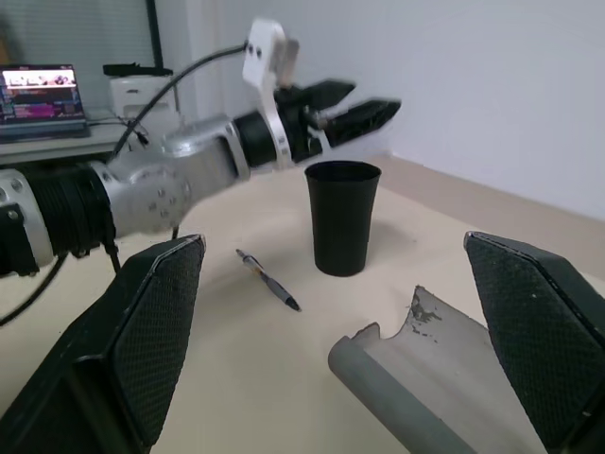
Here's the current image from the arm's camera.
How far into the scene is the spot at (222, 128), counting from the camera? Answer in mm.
297 millimeters
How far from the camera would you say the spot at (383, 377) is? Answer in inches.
10.2 inches
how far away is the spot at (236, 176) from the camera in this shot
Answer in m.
0.315 meters
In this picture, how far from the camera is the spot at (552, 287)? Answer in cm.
6.8 centimeters
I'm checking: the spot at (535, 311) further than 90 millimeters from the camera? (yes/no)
no
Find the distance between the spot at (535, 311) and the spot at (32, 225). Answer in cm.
26.3 centimeters
